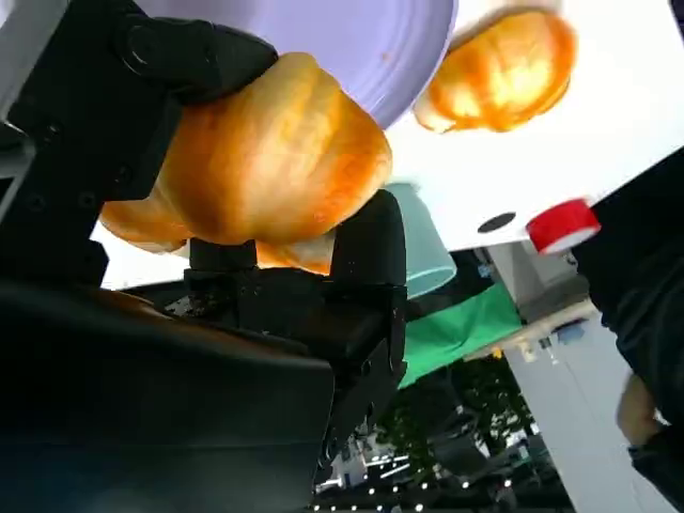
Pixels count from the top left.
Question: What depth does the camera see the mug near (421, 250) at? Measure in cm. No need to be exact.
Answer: Its depth is about 36 cm.

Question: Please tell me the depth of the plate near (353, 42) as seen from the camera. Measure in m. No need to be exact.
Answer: I'd estimate 0.23 m.

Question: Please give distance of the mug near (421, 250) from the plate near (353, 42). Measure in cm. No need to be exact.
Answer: About 19 cm apart.

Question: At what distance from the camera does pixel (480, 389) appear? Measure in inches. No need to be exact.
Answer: Estimated at 111 in.

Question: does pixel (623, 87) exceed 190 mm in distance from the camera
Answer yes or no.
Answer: Yes.

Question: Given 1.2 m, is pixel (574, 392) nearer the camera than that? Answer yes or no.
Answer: No.

